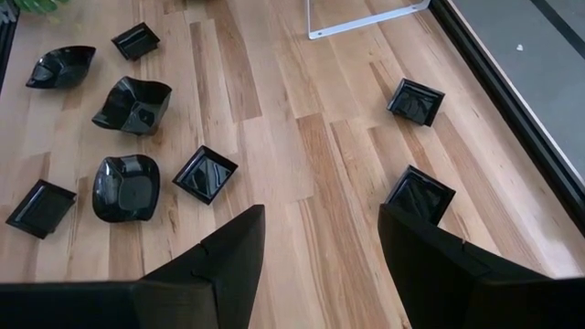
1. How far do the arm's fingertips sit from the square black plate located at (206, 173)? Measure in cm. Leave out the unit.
30.2
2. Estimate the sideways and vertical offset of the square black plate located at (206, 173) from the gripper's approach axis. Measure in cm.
left by 13.0, down by 8.9
